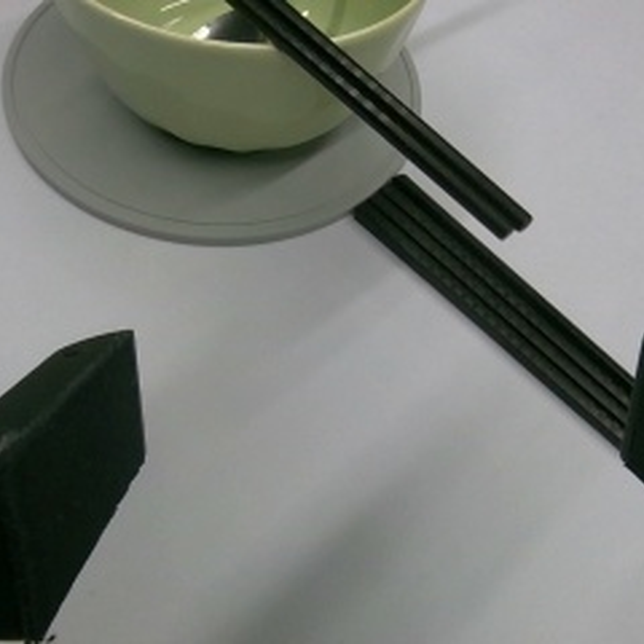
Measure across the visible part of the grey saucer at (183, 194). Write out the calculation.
True size ≈ 13.4 cm
Edges: (3, 82), (344, 213)
Size in pixels = √((344 − 3)² + (213 − 82)²) = 365 px
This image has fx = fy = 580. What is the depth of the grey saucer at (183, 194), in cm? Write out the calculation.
Distance from the camera = focal length × true size ÷ size in pixels = 580 × 13.4 ÷ 365 = 21.3 cm
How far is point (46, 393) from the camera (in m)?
0.072
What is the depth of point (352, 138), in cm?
21.9
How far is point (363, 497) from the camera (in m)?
0.164
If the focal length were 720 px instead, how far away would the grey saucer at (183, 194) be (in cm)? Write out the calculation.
Distance from the camera = focal length × true size ÷ size in pixels = 720 × 13.4 ÷ 365 = 26.4 cm
